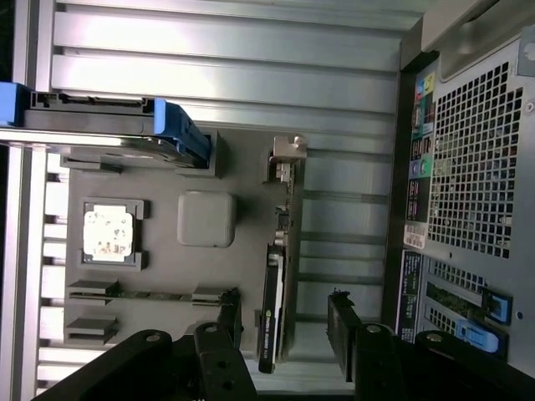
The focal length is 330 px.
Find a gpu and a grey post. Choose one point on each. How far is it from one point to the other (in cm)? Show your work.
Gpu: at (272, 314), depth ≈ 23.6 cm
Grey post: at (205, 220), depth ≈ 16.7 cm
Offset in the image plane ≈ 7.9 cm
Depth offset = 23.6 − 16.7 = 6.9 cm
Total distance = √(offset in the image plane² + depth offset²) = √(7.9² + 6.9²) = 10.5 cm
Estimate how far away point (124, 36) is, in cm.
30.6
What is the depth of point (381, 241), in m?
0.32
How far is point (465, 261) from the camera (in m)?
0.21
